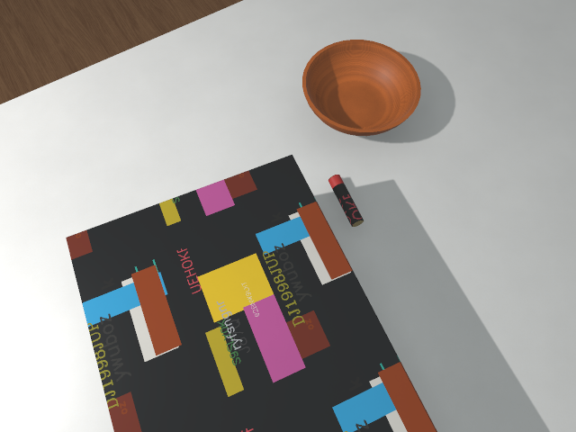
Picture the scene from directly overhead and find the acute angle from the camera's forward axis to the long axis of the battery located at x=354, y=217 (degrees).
25
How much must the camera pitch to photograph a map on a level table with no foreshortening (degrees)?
25
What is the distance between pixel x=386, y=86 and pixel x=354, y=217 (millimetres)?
136
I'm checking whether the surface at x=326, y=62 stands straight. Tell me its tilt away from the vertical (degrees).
29
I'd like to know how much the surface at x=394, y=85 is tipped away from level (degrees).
47
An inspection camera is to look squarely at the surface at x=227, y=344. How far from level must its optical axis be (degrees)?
90
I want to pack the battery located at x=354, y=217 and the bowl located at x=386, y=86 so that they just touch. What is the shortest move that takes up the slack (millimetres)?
34
